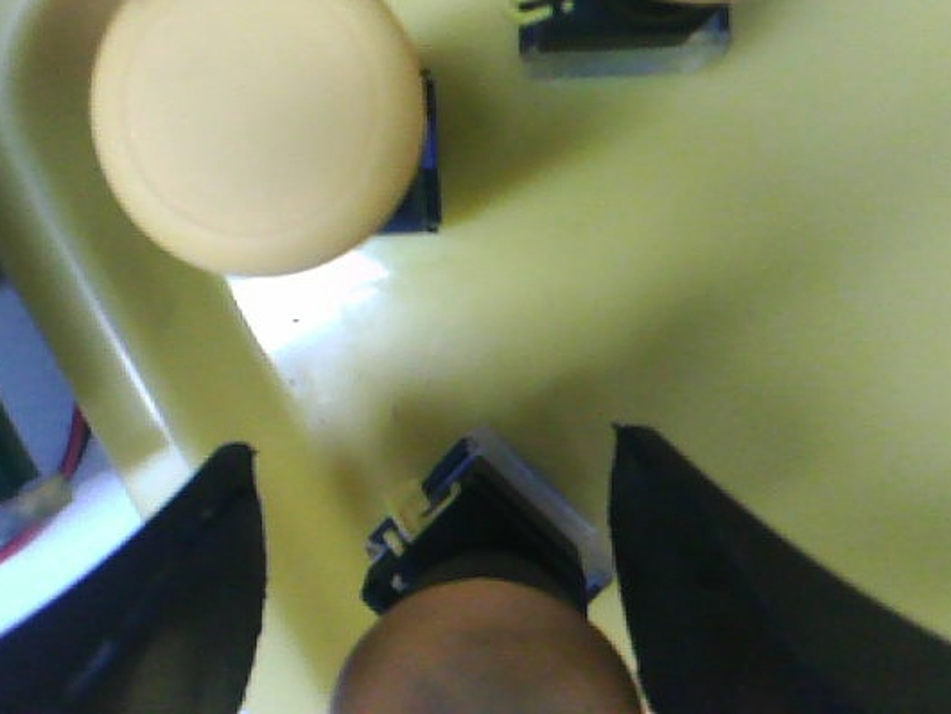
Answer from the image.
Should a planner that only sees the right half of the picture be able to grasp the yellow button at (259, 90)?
No
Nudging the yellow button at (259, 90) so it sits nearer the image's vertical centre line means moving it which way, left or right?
Right
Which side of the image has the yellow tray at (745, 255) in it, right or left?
Right
